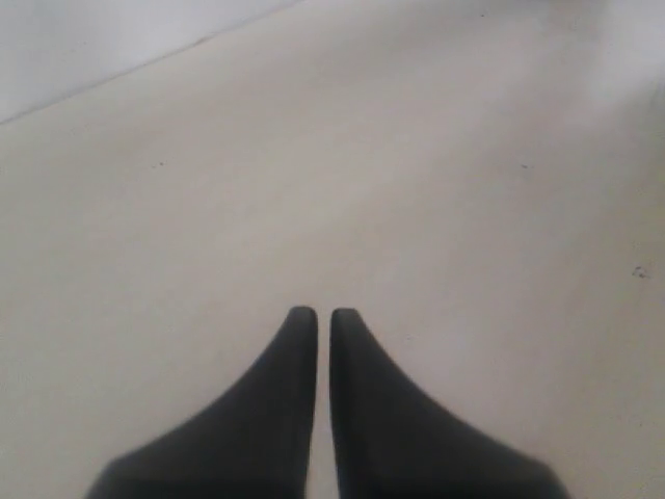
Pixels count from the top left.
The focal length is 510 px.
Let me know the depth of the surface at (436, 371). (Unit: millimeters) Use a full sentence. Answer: The scene depth at the surface at (436, 371) is 317 mm.
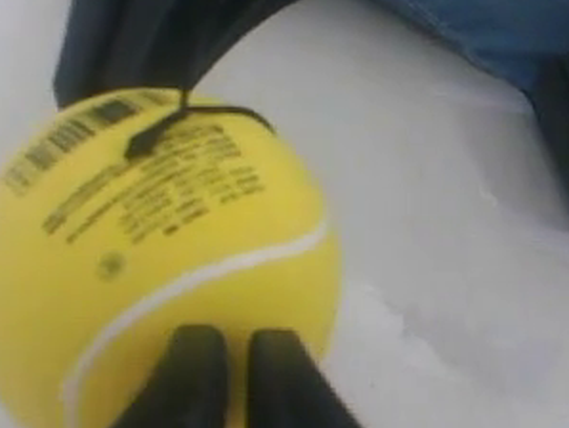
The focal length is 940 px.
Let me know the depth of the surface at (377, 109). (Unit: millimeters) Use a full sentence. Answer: The scene depth at the surface at (377, 109) is 466 mm.
